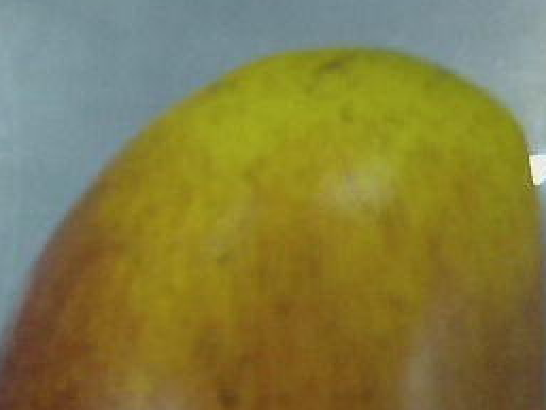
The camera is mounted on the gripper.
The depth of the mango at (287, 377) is 12.0 cm.
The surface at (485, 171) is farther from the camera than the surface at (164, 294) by 2.8 cm.
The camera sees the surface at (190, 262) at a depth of 12.5 cm.
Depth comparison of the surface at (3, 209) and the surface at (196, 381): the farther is the surface at (3, 209).
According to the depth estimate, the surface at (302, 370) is 12.1 cm from the camera.
